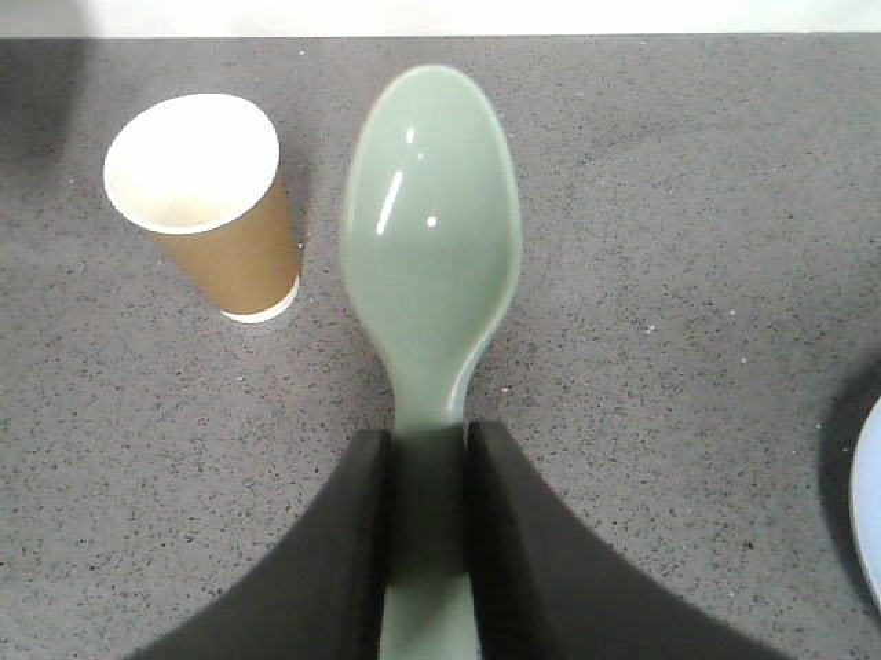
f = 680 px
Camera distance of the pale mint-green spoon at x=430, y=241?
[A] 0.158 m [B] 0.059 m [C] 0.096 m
[A] 0.158 m
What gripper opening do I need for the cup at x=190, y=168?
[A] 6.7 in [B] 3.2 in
[B] 3.2 in
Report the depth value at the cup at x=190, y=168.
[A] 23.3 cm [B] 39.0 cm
[B] 39.0 cm
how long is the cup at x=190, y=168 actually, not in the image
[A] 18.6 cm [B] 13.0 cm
[B] 13.0 cm
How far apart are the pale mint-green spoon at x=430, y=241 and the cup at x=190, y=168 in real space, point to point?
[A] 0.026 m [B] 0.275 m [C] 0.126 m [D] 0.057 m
[B] 0.275 m
